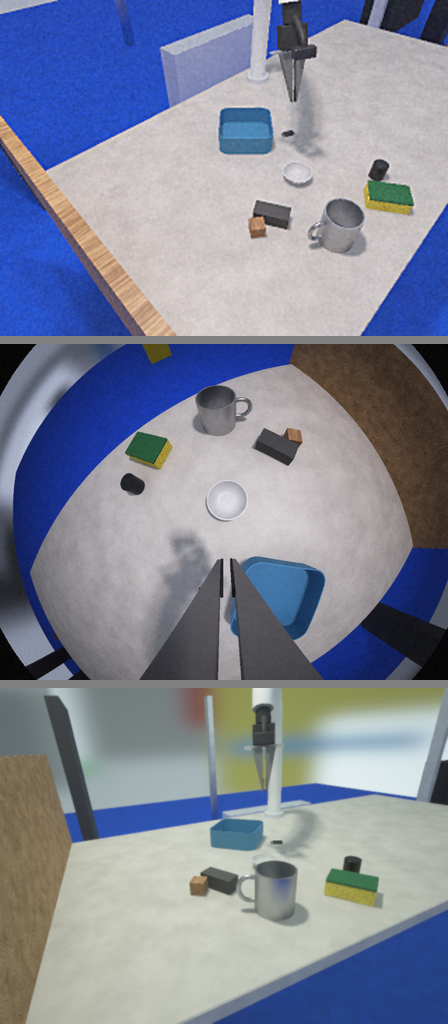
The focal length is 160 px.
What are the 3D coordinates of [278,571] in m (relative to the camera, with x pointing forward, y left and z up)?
(0.291, -0.111, -0.122)

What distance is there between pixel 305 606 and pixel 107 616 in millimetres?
526

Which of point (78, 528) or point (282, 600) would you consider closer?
point (282, 600)

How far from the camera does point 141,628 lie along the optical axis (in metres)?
0.289

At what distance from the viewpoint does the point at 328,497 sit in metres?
0.306

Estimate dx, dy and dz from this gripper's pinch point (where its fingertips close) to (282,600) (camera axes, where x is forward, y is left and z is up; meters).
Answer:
(0.163, -0.123, -0.150)

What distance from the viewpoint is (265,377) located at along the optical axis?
0.358 metres

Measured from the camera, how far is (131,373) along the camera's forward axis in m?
1.230

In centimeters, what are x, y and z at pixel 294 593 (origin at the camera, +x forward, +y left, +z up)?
(28.2, -15.3, -17.8)

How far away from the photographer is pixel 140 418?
1.092 metres

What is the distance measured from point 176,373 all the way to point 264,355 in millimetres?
1048

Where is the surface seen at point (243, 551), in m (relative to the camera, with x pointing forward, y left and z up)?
(0.303, -0.038, -0.078)

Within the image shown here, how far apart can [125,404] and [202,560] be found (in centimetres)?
179.0

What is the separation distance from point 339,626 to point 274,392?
686 mm

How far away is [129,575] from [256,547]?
0.302 meters

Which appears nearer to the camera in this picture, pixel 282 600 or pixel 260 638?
pixel 260 638

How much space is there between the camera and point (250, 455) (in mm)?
326

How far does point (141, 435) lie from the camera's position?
1.000 ft

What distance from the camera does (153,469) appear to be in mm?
334

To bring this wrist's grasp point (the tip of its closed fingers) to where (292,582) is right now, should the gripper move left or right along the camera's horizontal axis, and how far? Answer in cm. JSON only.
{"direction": "right", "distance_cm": 14.4}

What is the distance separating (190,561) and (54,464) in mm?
2472

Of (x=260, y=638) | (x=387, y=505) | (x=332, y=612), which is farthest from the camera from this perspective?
(x=387, y=505)

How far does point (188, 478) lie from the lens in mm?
326

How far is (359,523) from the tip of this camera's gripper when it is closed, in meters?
0.381

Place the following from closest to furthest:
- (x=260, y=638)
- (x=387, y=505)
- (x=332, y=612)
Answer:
(x=260, y=638) < (x=332, y=612) < (x=387, y=505)

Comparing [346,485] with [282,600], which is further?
[346,485]

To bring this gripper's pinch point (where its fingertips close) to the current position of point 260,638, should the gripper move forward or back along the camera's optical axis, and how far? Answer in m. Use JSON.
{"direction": "back", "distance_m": 0.075}
